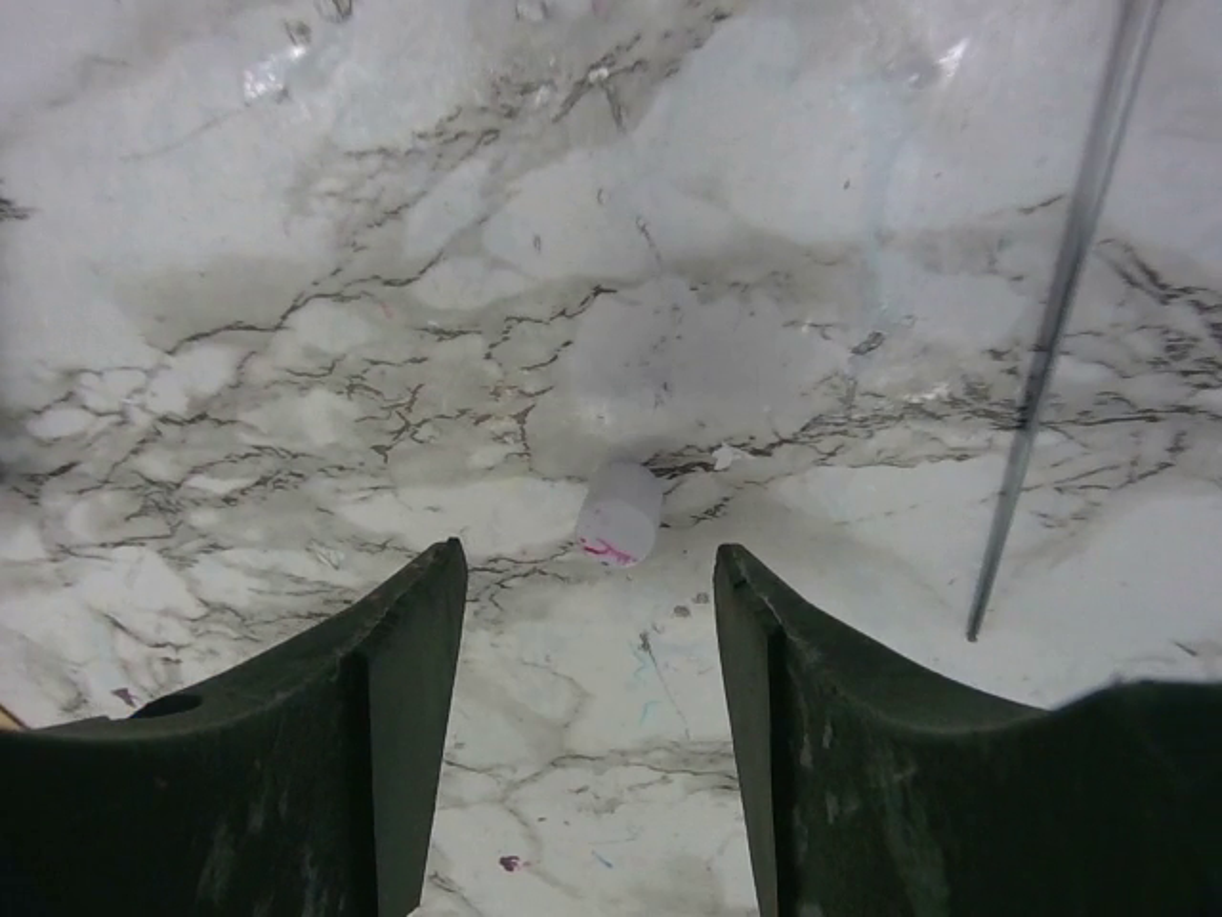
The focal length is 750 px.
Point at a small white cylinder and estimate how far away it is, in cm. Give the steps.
Position in the image: (621, 511)
Opposite edges: (606, 561), (638, 465)
Size in pixels = √((638 − 606)² + (561 − 465)²) = 101 px
Real size ≈ 2.6 cm
Distance = focal length × real size ÷ size in pixels = 750 × 2.6 ÷ 101 = 19.3 cm
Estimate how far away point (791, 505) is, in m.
0.196
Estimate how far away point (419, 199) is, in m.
0.174
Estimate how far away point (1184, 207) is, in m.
0.152
